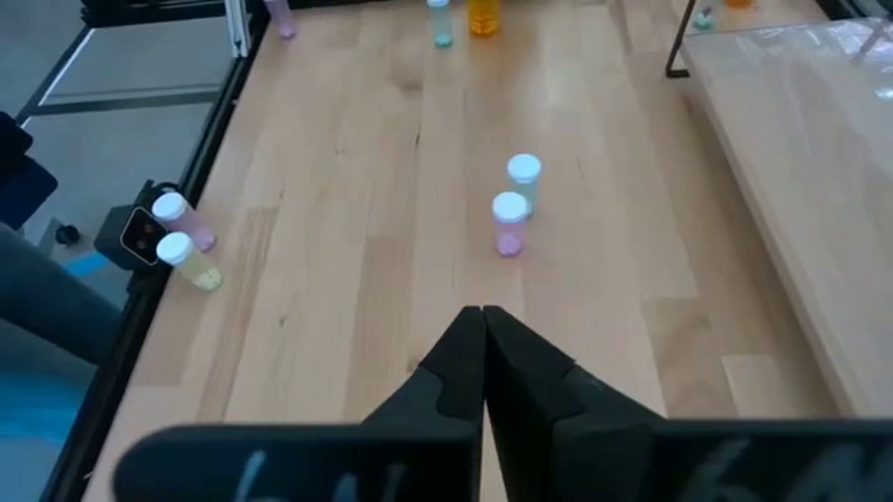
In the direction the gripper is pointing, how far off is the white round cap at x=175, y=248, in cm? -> 24.6 centimetres
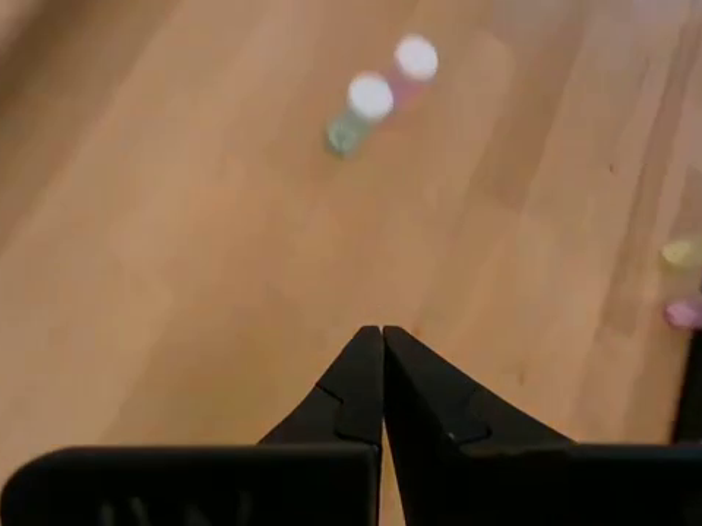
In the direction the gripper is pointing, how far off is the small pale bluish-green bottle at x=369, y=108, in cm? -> 18.7 centimetres
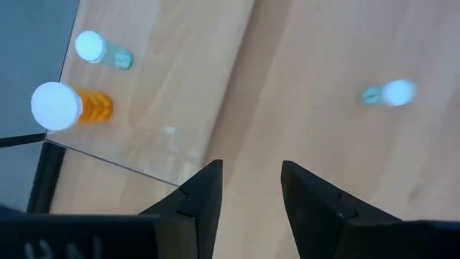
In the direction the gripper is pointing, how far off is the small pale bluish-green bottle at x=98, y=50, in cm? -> 13.1 centimetres
